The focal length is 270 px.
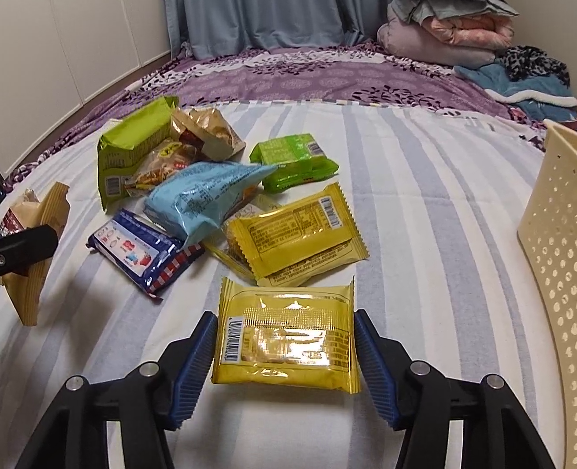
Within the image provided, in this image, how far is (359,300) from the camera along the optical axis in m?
0.159

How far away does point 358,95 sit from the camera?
2.135 feet

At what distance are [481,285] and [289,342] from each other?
143mm

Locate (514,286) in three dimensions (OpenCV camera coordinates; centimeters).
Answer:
(16.8, 3.6, 14.6)

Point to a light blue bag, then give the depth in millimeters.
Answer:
(202, 197), 182 millimeters

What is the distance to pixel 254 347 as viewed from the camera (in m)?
0.108

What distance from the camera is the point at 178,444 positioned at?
101 mm

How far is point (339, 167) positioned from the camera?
26.2 centimetres

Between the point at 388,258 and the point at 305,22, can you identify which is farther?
the point at 305,22

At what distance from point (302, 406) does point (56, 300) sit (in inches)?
9.03

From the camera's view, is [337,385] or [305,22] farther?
[305,22]

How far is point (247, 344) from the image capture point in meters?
0.109

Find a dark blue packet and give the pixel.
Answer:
(145, 254)

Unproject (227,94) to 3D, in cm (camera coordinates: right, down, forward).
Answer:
(-18.3, -42.7, 73.3)

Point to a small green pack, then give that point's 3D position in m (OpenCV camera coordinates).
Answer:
[295,157], at (0.006, -0.069, 0.238)

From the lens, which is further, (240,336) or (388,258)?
(388,258)

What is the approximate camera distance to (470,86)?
0.758 meters

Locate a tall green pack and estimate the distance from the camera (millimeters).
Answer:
(131, 152), 232 millimeters

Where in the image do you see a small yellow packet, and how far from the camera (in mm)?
(285,334), 111 mm

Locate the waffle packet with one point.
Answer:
[36,269]

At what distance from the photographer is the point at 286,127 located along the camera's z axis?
0.355m

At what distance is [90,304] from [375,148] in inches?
12.80

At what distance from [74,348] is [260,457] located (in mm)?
156
